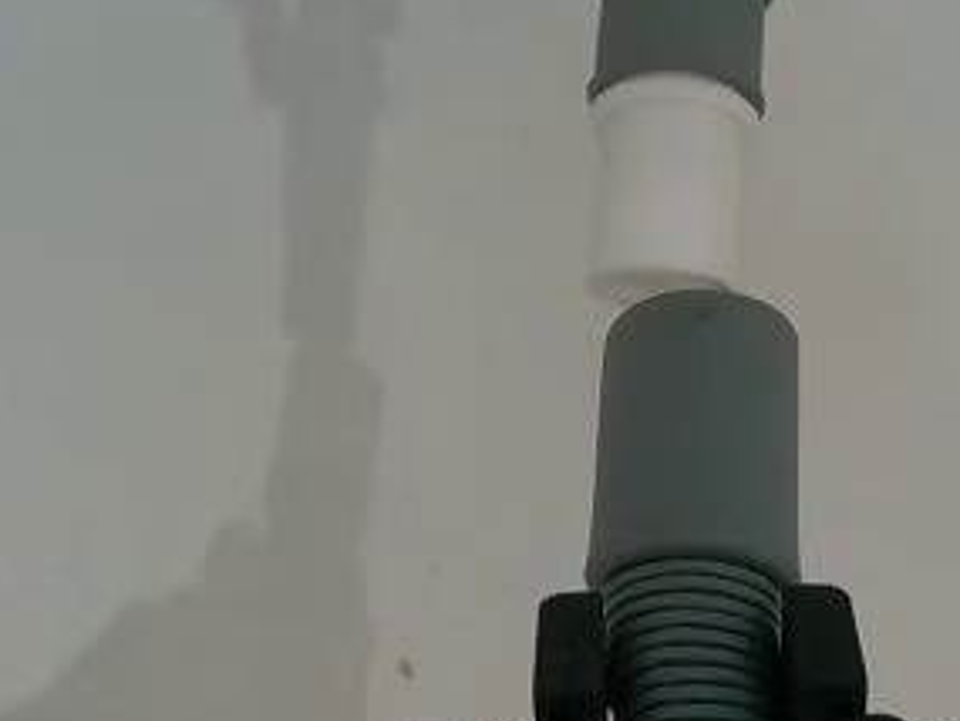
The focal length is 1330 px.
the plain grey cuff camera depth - 16 cm
